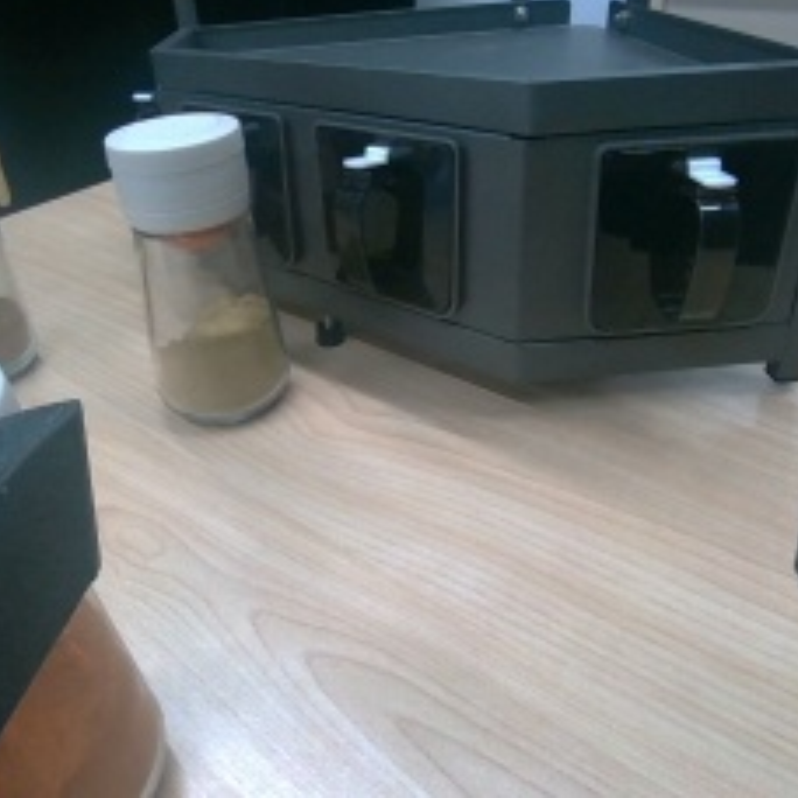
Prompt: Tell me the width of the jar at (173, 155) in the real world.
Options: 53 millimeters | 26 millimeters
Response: 53 millimeters

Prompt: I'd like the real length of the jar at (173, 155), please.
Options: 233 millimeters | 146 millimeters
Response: 146 millimeters

